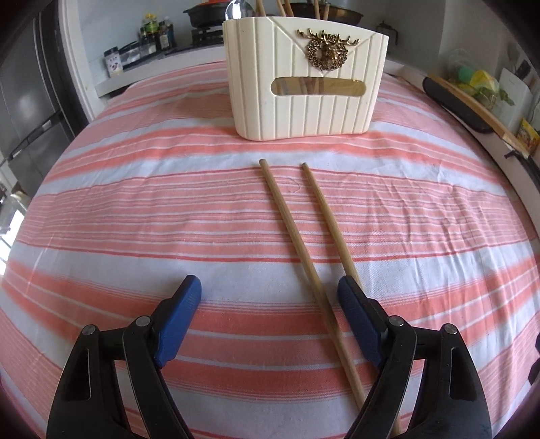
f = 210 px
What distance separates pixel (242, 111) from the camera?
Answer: Approximately 17.7 cm
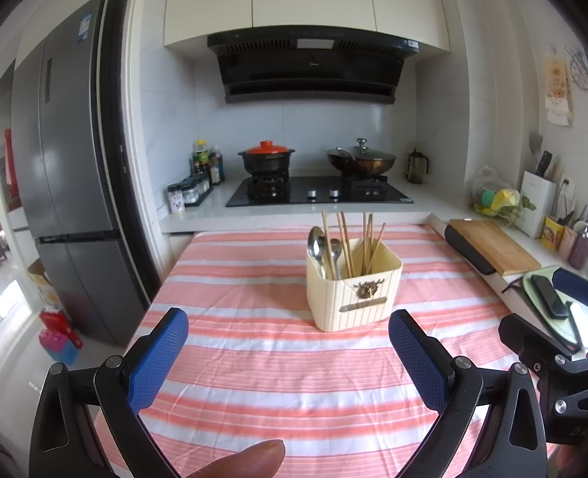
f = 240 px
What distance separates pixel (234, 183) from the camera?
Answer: Approximately 121.3 cm
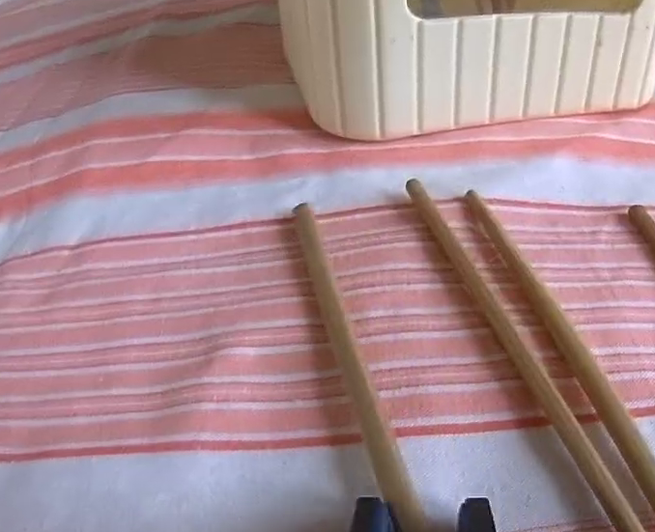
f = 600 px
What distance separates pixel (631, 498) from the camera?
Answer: Approximately 11.3 cm
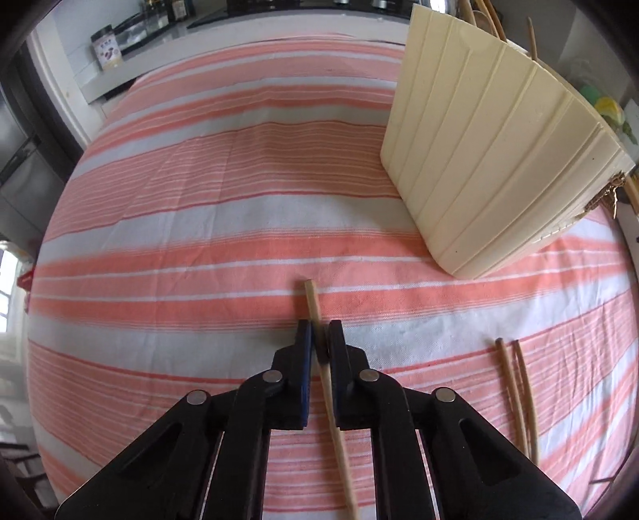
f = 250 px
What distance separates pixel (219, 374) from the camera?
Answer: Approximately 11.2 cm
